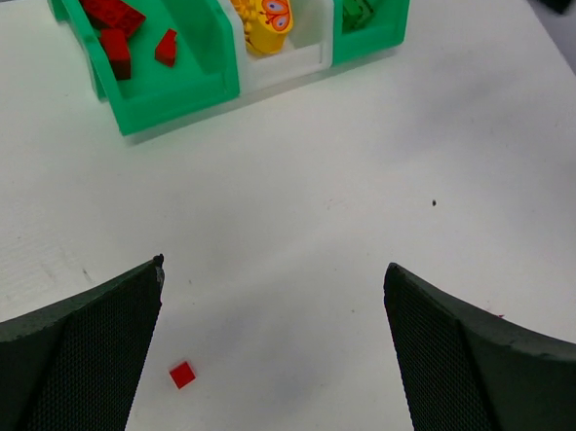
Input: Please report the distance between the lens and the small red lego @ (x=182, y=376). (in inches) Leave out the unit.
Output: 12.3
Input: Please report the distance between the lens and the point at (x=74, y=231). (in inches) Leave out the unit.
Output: 12.6
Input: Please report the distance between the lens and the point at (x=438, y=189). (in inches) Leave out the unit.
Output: 18.6
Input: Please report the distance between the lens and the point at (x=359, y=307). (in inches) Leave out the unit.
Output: 15.4
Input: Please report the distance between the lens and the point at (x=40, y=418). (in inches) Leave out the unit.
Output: 3.0
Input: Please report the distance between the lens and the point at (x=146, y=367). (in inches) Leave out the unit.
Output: 12.2
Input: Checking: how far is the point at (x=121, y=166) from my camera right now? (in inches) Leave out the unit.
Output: 13.7
